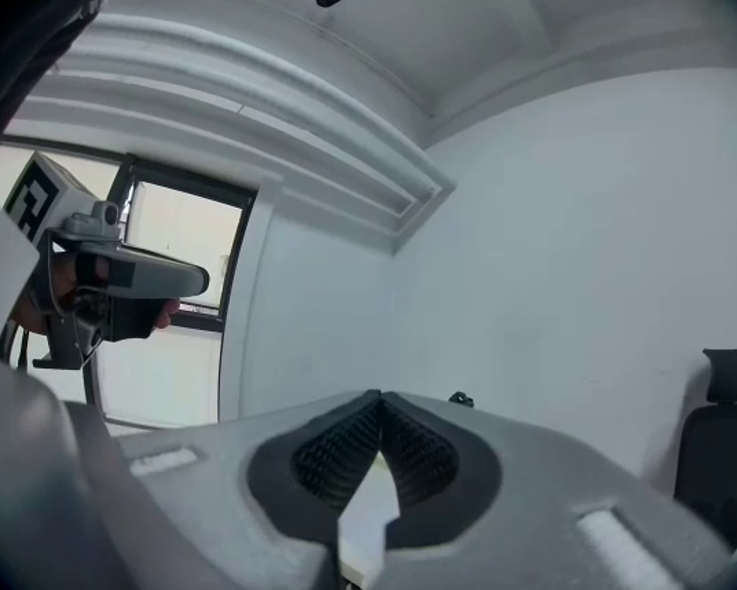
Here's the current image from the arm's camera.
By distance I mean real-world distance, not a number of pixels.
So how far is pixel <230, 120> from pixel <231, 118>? 1.4 centimeters.
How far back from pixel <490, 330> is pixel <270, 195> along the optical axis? 21.3 centimeters.
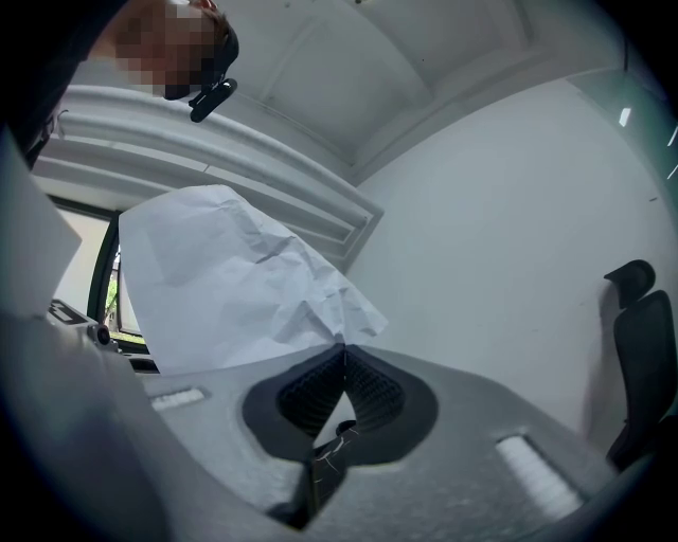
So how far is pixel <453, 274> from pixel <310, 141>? 217.2 centimeters.
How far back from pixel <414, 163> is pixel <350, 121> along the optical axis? 46.9 centimeters.
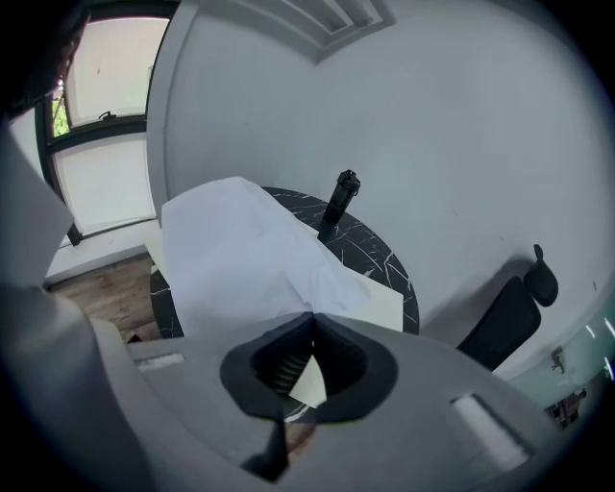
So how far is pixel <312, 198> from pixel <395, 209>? 45.2 centimeters.
